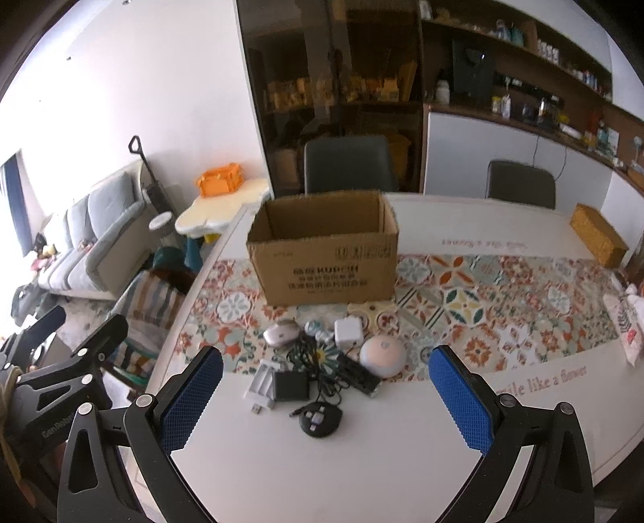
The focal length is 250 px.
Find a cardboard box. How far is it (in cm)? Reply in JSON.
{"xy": [327, 248], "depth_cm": 36.2}
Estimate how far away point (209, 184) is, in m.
1.461
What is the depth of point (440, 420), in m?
0.286
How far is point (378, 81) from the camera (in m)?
1.022
